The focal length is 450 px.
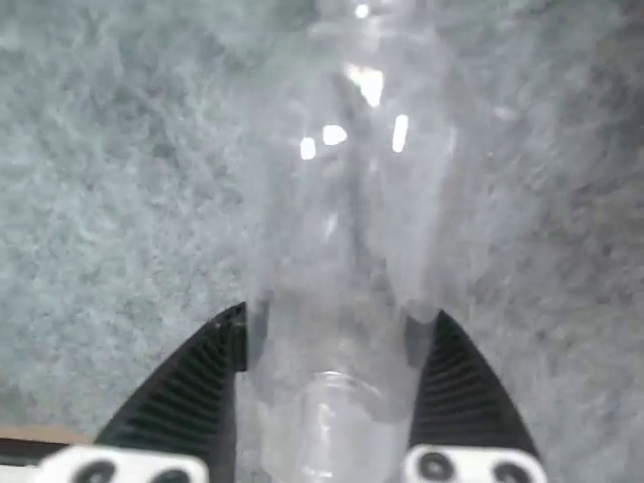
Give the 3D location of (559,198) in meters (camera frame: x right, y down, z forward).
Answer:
(0.059, -0.011, 0.118)

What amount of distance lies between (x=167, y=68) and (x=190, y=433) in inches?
3.10

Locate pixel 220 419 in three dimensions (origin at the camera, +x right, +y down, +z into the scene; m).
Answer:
(-0.022, 0.035, 0.091)

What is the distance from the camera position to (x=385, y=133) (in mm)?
106

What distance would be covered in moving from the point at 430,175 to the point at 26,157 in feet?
0.330

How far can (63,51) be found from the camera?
0.103 metres

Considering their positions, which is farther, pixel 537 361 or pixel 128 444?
pixel 537 361

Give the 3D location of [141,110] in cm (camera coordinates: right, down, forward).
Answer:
(-4.5, -3.2, 10.9)

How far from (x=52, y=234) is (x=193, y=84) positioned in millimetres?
59

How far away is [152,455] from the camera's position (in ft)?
0.258

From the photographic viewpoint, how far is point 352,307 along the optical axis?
131 mm

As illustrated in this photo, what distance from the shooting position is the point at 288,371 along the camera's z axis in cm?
14.0

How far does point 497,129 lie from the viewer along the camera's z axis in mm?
110

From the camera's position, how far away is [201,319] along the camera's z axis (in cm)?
13.5

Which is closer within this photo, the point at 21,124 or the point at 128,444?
the point at 128,444

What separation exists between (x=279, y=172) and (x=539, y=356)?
9.7 centimetres

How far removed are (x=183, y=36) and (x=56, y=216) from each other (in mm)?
59

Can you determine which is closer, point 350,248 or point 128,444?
point 128,444

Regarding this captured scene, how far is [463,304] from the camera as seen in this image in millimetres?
132

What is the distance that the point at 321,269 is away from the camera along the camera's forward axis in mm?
126
